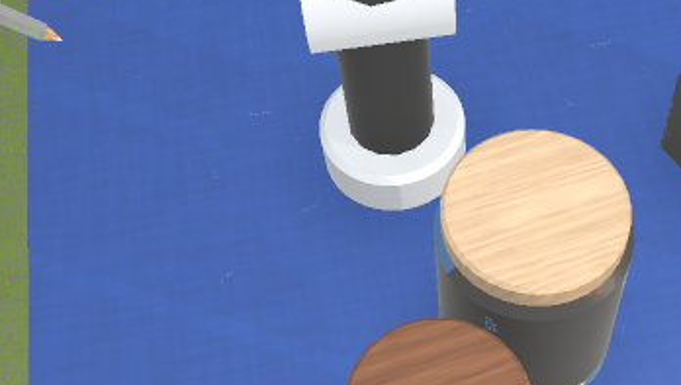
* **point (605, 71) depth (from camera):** 63.2 cm.
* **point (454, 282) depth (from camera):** 44.6 cm.
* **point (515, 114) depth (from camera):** 62.3 cm.
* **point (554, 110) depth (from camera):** 62.2 cm.
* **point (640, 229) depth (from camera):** 57.6 cm.
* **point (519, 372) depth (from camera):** 40.9 cm.
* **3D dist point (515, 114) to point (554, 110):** 2.3 cm.
